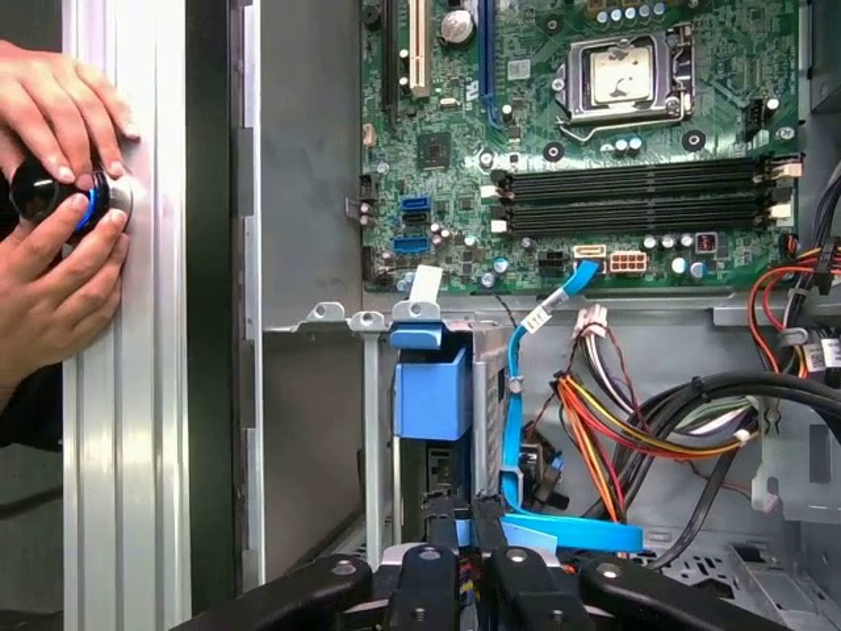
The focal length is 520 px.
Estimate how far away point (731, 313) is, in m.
0.28
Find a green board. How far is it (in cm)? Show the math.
Pixel: (743, 38)
Endpoints: (365, 146), (798, 146)
Apparent size = 798 - 365 = 433 px
Real size ~ 24.4 cm
Depth = focal length * real size / apparent size = 520 * 24.4 / 433 = 29.3 cm
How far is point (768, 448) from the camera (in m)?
0.24
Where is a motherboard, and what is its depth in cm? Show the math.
Pixel: (544, 137)
Endpoints: (363, 147), (798, 147)
Apparent size = 798 - 363 = 435 px
Real size ~ 24.5 cm
Depth = focal length * real size / apparent size = 520 * 24.5 / 435 = 29.3 cm
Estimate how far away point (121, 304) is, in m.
0.41
